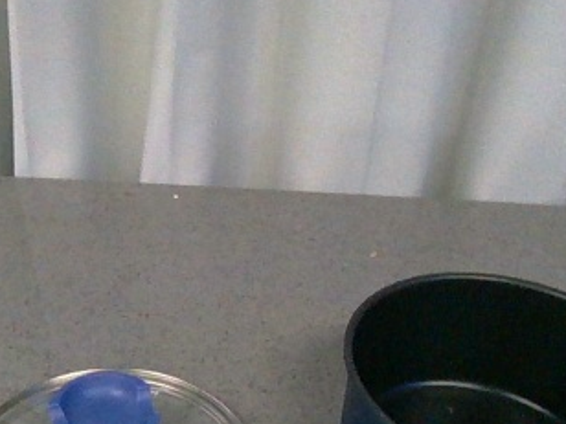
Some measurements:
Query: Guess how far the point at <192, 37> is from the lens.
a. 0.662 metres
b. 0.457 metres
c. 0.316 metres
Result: a.
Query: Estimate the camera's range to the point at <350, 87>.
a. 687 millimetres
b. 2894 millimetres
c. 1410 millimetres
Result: a.
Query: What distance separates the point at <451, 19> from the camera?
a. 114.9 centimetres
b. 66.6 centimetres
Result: b.
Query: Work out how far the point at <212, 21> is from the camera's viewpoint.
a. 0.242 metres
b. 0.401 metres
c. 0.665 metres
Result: c.
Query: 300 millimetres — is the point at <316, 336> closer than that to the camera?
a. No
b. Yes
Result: a.
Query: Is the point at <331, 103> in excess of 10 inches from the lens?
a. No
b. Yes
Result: b.
